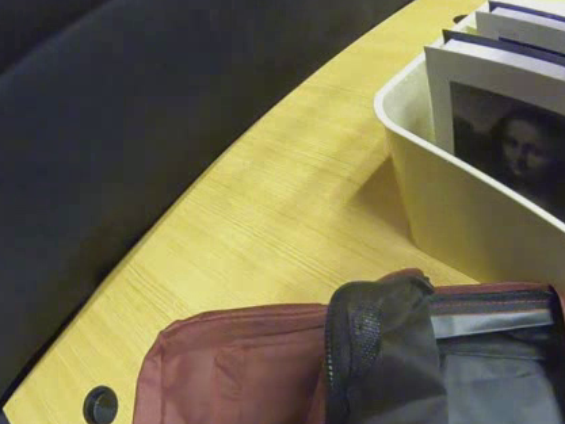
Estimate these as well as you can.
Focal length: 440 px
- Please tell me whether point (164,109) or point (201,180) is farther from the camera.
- point (201,180)
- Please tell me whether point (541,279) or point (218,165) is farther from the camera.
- point (218,165)
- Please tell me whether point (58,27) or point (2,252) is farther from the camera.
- point (2,252)
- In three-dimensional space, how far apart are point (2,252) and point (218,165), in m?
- 0.318 metres
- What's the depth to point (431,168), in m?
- 0.303 metres
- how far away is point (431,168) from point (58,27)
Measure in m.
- 0.334 metres
